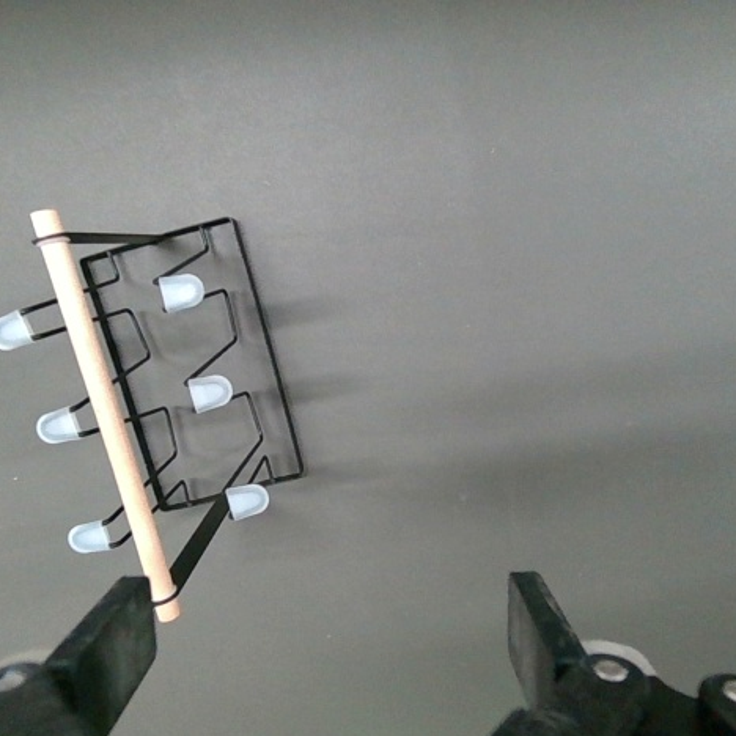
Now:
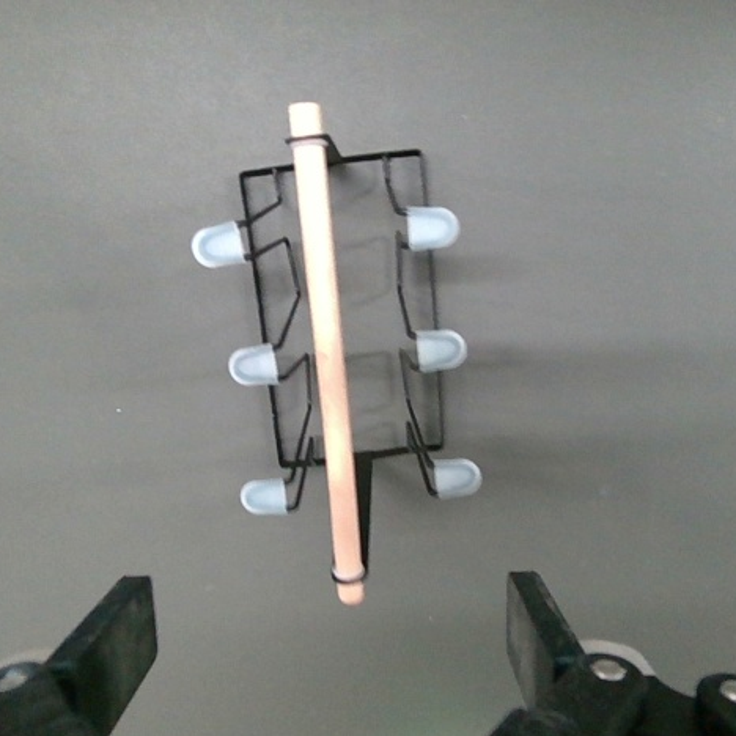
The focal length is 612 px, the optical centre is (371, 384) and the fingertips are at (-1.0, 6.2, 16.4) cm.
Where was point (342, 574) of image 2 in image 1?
[156, 597]
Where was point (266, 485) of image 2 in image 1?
[88, 527]
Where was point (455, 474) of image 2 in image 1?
[246, 498]
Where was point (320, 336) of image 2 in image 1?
[93, 395]
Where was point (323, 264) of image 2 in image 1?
[82, 337]
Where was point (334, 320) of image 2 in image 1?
[99, 380]
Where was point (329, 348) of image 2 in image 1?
[100, 403]
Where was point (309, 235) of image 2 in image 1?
[67, 314]
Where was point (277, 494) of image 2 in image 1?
[98, 533]
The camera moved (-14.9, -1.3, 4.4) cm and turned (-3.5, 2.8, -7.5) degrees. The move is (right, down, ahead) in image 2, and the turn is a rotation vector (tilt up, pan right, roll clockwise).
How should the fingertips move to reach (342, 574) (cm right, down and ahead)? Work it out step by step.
Match in image 1: (156, 597)
Lens distortion: small
Corrected for the turn = (156, 597) rotated by (3.5, -2.8, 7.5) degrees = (102, 528)
Parallax in x = 102 - 342 = -240 px
Pixels from centre = 102 - 371 = -269 px
Depth = (focal length * move right - pixels from centre * move ahead) / parallax = (612 * (-14.9) - (-269) * 4.4) / (-240) = (-9118.8 - (-1183.6)) / (-240) = -7935.2 / (-240) = 33.1 cm
Right of the camera = (x - centre x) * depth / focal length = (342 - 371) * 33.1 / 612 = -1.6 cm
Down from the camera = (y - centre y) * depth / focal length = (574 - 384) * 33.1 / 612 = 10.3 cm
From the fingertips = (right, down, depth) - fingertips = (-1.6, 10.3, 33.1) - (-1.0, 6.2, 16.4) = (-0.6, 4.1, 16.7) cm
Is that point where the fingertips would close? no
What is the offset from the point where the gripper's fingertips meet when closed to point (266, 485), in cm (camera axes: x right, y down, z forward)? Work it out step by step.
Match in image 1: (88, 527)
Lens distortion: small
Corrected for the turn = (88, 527) rotated by (3.5, -2.8, 7.5) degrees = (40, 451)
Parallax in x = 40 - 266 = -226 px
Pixels from centre = 40 - 371 = -331 px
Depth = (focal length * move right - pixels from centre * move ahead) / parallax = (612 * (-14.9) - (-331) * 4.4) / (-226) = (-9118.8 - (-1456.4)) / (-226) = -7662.4 / (-226) = 33.9 cm
Right of the camera = (x - centre x) * depth / focal length = (266 - 371) * 33.9 / 612 = -5.8 cm
Down from the camera = (y - centre y) * depth / focal length = (485 - 384) * 33.9 / 612 = 5.6 cm
From the fingertips = (right, down, depth) - fingertips = (-5.8, 5.6, 33.9) - (-1.0, 6.2, 16.4) = (-4.8, -0.6, 17.5) cm
Is that point where the fingertips would close? no
